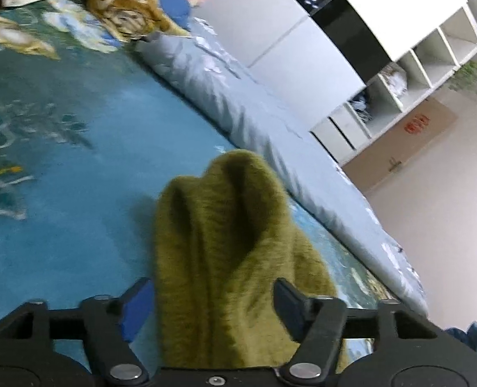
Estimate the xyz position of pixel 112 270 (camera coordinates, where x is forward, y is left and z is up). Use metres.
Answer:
(0.209, 0.094, -0.057)

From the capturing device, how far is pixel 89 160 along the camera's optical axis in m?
0.266

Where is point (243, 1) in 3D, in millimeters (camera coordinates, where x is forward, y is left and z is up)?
(1648, -51, 1204)

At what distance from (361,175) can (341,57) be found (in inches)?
80.20

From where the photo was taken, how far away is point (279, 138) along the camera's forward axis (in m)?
0.798

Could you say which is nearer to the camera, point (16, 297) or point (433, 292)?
point (16, 297)

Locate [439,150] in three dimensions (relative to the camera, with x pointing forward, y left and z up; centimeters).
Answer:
(291.1, -228.2, 51.3)

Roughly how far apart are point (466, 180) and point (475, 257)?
34.41 inches

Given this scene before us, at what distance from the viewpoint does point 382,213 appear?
3.081 meters

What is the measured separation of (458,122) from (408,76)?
4.367 ft

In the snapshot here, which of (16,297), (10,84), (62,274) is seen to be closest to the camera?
(16,297)

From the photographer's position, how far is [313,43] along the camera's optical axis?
181.6 centimetres

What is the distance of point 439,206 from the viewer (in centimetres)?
256.0

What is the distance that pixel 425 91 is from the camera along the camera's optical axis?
2.035 meters

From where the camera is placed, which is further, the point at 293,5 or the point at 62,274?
the point at 293,5

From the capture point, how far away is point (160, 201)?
11.77 inches

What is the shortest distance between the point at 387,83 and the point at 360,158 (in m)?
1.675

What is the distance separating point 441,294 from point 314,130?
1.730 metres

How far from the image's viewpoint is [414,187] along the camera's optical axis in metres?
2.930

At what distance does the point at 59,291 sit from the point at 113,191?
4.92 inches

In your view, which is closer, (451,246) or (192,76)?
(192,76)

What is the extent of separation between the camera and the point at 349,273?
2.329 feet

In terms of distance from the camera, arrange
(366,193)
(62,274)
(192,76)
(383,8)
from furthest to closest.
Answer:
(366,193), (383,8), (192,76), (62,274)
